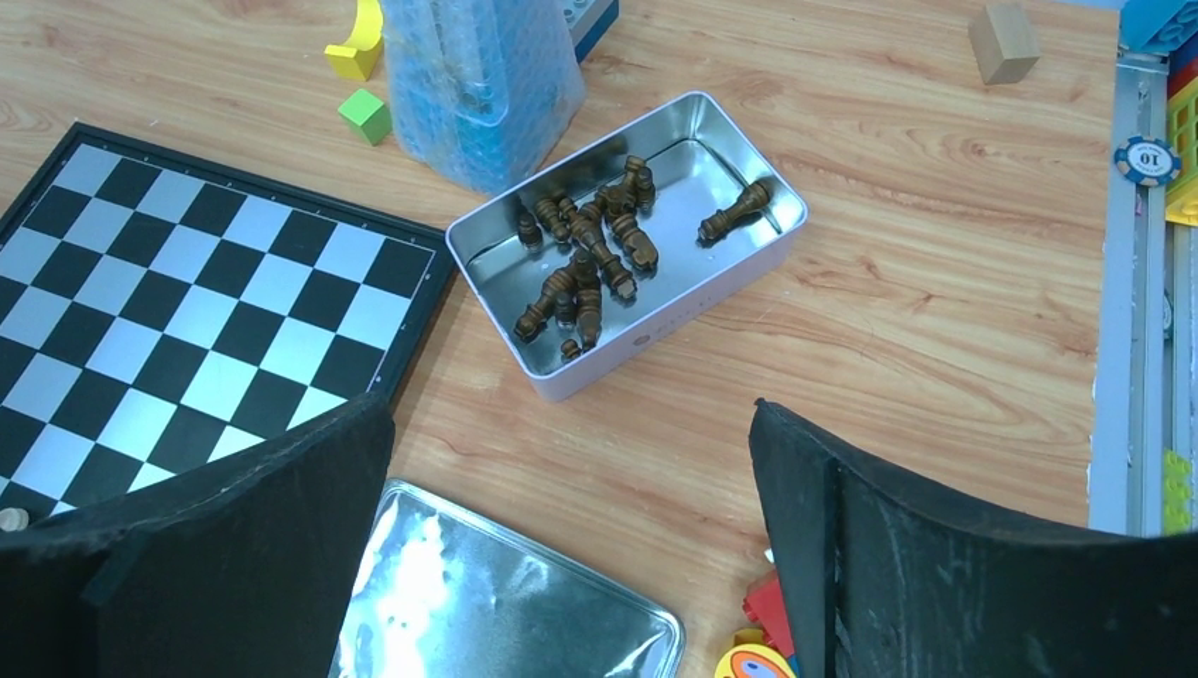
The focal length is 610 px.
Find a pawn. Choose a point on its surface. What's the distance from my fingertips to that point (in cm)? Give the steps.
Where the fingertips would meet: pixel (568, 409), depth ~ 14.9 cm
Pawn: pixel (750, 204), depth ~ 39.0 cm
Forward = object depth - fingertip depth = 39.0 - 14.9 = 24.1 cm
Right of the fingertips ~ 10.7 cm
Down from the fingertips ~ -10.3 cm
Straight-line distance = sqrt(forward**2 + right**2 + down**2) = sqrt(24.1**2 + 10.7**2 + (-10.3)**2) = 28.3 cm
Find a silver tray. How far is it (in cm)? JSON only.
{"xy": [476, 606], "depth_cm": 33.2}
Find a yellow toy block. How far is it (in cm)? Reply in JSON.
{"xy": [355, 55], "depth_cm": 44.6}
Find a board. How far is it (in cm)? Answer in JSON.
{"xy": [222, 300], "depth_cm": 38.4}
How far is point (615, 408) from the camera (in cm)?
36.8
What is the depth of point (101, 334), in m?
0.38
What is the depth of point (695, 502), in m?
0.35
